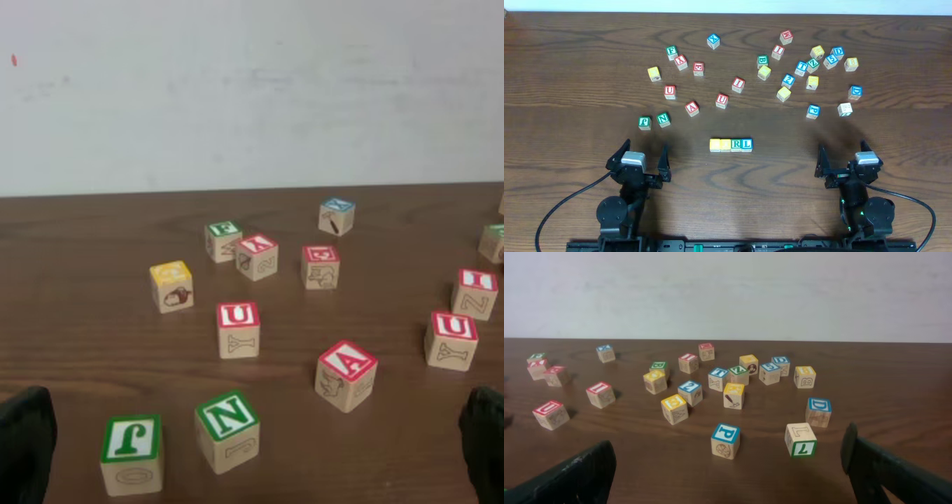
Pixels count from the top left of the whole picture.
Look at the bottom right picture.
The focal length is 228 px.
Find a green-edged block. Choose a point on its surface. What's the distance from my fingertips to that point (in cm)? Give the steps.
Where the fingertips would meet: at (725, 460), depth ≈ 9.5 cm
Green-edged block: at (800, 440), depth ≈ 27.8 cm
Forward = object depth - fingertip depth = 27.8 - 9.5 = 18.3 cm
Right of the fingertips ≈ 9.2 cm
Down from the fingertips ≈ 4.3 cm
Distance = √(forward² + right² + down²) = √(18.3² + 9.2² + 4.3²) = 20.9 cm
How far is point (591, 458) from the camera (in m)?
0.078
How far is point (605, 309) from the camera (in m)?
0.603
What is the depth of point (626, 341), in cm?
63.0
